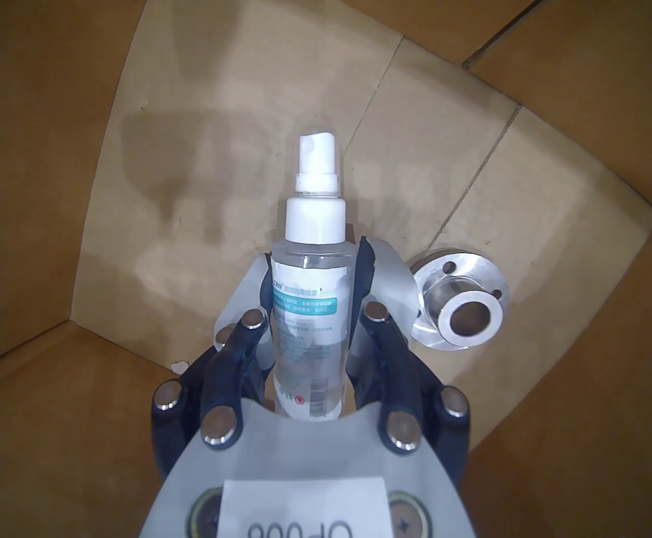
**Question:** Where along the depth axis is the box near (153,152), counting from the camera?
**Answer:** 123 mm.

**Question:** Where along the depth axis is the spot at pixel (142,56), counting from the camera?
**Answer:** 110 mm.

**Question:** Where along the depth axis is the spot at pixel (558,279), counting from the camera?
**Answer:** 123 mm.

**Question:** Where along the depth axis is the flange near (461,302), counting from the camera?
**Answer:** 115 mm.

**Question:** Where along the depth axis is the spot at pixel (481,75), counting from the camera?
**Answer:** 99 mm.

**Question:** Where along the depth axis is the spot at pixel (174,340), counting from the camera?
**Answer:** 152 mm.

